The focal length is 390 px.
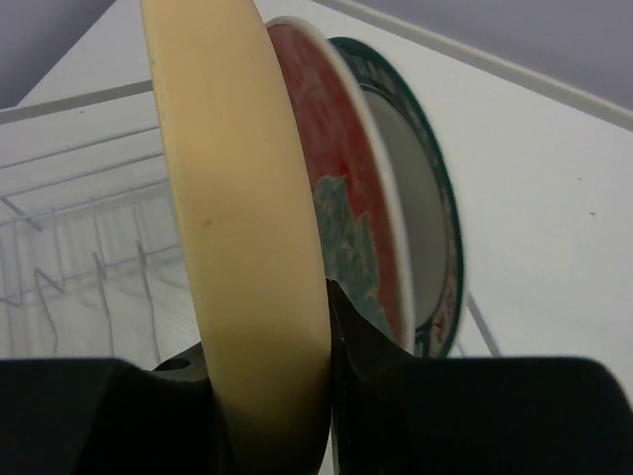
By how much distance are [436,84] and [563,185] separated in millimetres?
165

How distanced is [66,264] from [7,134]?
14.6 cm

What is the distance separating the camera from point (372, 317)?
17.6 centimetres

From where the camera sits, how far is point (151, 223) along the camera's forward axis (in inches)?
13.18

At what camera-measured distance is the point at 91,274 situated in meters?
0.314

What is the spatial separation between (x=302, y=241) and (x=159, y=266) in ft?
0.936

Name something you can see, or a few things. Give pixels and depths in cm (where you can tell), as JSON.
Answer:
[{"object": "red plate", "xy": [340, 198], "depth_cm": 17.7}, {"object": "teal-rimmed plate", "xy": [426, 228]}, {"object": "orange-yellow plate", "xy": [247, 247], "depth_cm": 6.2}]

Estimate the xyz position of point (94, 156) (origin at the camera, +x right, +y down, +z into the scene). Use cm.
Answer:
(-20.4, -7.6, 35.3)

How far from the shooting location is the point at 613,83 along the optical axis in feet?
1.383

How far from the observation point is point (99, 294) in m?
0.309

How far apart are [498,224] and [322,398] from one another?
335mm

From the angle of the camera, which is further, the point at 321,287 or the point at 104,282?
the point at 104,282

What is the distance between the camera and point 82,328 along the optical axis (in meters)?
0.299

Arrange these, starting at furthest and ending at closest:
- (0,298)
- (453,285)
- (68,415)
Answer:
1. (0,298)
2. (453,285)
3. (68,415)

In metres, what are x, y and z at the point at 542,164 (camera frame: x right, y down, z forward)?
(0.226, -0.076, 0.390)

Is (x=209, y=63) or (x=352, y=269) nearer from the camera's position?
(x=209, y=63)

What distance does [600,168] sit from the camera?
39.5 centimetres

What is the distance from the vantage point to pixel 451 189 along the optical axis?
0.144 m
